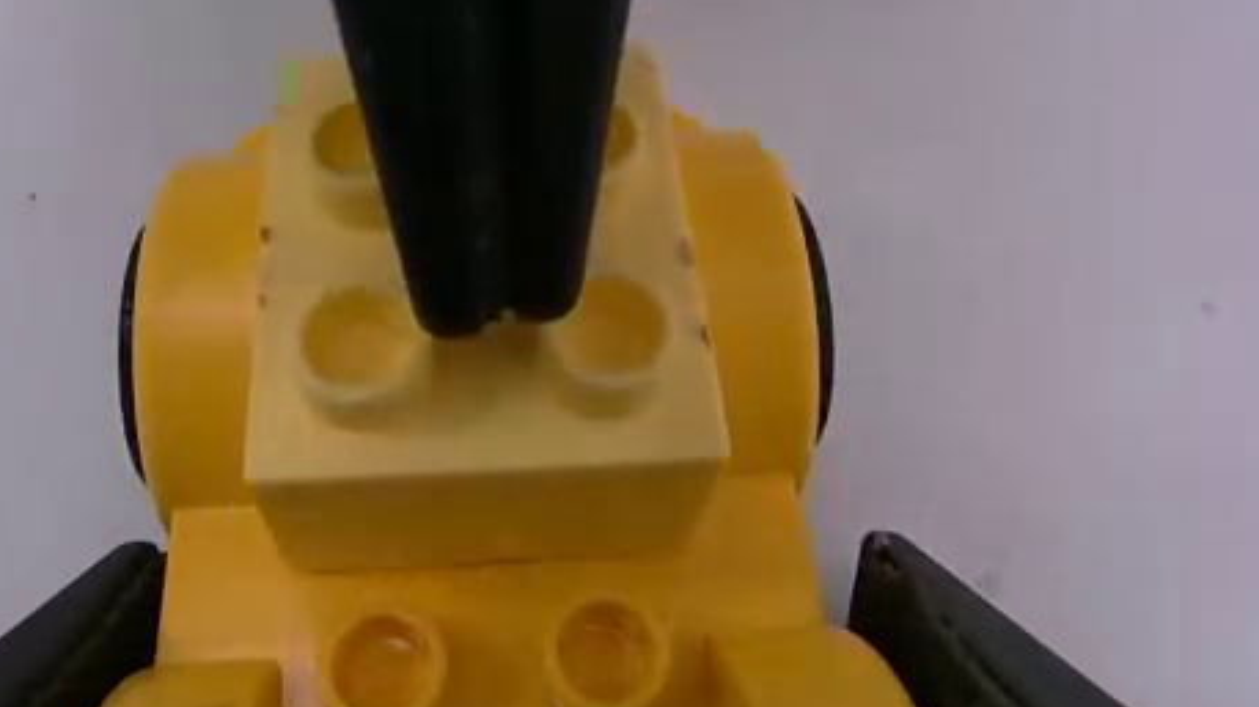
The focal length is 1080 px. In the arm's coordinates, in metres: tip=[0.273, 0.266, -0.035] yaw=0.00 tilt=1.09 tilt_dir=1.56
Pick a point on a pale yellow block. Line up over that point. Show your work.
Pale yellow block: pixel (485, 408)
Where the gripper would land: (508, 600)
Gap right in the image ~ -0.002 m
Gap up in the image ~ 0.003 m
Image right, in the arm's axes = (cos(yaw), sin(yaw)) = (cos(0.00), sin(0.00)) = (1.000, 0.000)
Image up, in the arm's axes = (-sin(yaw), cos(yaw)) = (0.000, 1.000)
Move = gap right * image right + gap up * image up = -0.002 * (1.000, 0.000) + 0.003 * (0.000, 1.000) = (-0.002, 0.003) m
Goal = tip + move = (0.273, 0.266) + (-0.002, 0.003) = (0.271, 0.269) m
Length of the move = sqrt((-0.002)**2 + 0.003**2) = 0.004 m
Lined up before moving (within 0.02 m)? 0.004 < 0.02, so yes
